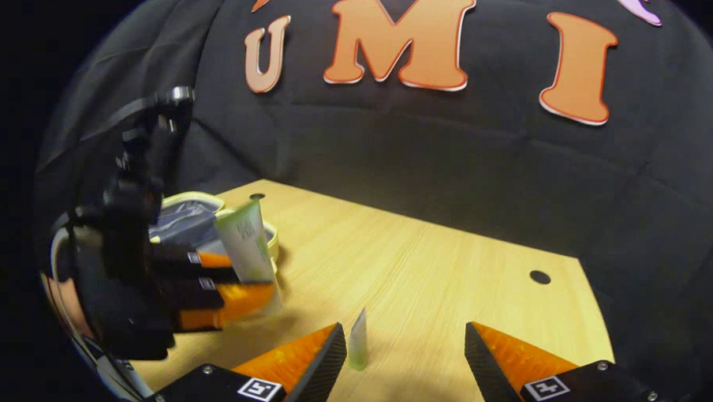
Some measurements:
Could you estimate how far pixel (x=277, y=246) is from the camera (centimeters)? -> Its depth is about 46.8cm.
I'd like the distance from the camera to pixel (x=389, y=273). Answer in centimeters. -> Somewhere near 46.3cm.
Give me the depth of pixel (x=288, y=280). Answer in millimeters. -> Around 442mm.
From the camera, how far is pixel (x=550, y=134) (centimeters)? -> Depth: 38.5cm.
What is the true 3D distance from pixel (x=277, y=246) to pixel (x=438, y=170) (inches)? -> It comes to 15.7in.
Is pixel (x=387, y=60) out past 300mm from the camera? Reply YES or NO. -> YES
